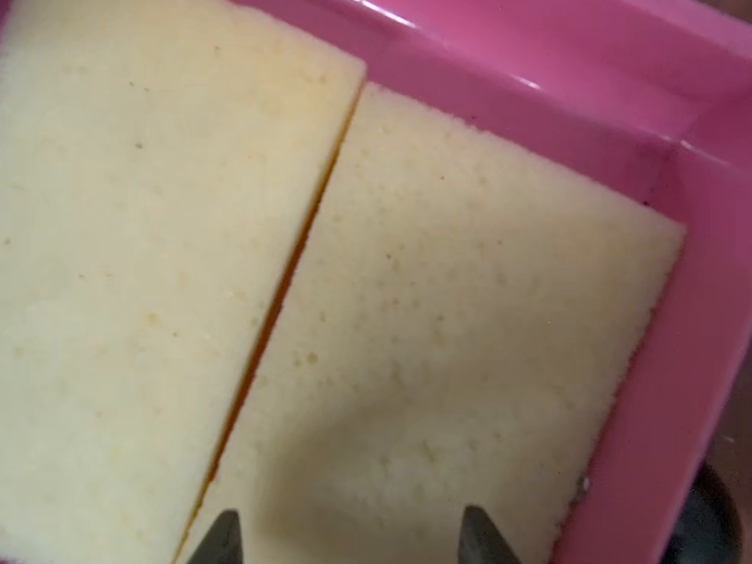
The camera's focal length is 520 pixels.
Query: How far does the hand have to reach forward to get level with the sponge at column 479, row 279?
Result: 2.6 cm
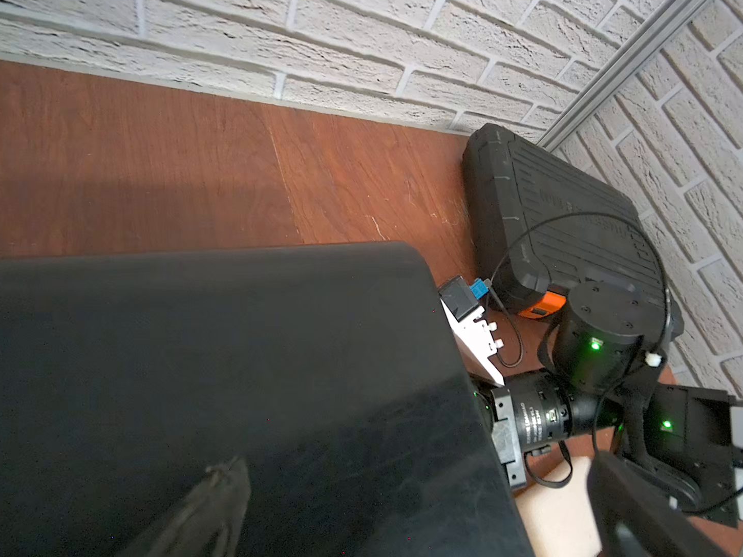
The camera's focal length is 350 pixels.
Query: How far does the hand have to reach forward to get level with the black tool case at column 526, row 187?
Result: 41.0 cm
